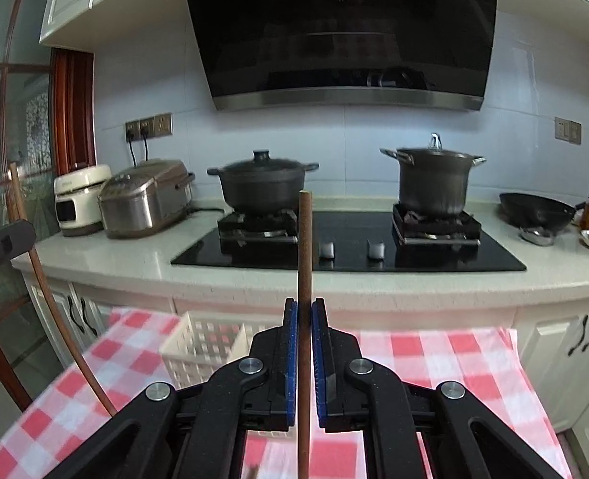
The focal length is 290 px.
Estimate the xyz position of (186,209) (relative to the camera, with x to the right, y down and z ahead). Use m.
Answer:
(-0.381, -0.104, 0.990)

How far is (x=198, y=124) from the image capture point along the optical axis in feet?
3.428

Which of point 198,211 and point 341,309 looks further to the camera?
point 198,211

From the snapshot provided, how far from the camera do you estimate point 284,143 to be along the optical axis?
1.020m

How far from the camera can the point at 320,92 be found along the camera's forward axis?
0.840 meters

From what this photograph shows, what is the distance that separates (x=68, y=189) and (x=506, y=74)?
166.9 centimetres

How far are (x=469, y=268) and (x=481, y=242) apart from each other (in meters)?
0.177

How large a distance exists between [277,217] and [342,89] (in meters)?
0.459

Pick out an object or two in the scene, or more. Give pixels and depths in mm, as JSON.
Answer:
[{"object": "pan", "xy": [536, 210], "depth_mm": 700}, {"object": "rice cooker", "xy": [146, 200], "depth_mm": 801}, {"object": "kitchen counter", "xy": [395, 284], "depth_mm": 506}, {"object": "white slotted basket", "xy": [204, 346], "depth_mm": 364}]

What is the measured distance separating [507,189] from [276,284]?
0.977m

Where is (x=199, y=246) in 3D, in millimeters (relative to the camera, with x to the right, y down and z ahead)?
(-238, 18, 717)

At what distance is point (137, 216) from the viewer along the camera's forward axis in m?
0.799

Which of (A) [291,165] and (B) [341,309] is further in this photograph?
(A) [291,165]

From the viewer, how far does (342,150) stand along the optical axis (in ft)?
3.263

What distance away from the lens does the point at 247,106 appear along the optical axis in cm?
90.9

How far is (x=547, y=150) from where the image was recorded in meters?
0.818

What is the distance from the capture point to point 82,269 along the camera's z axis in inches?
24.56

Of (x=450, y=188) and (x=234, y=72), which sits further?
(x=234, y=72)
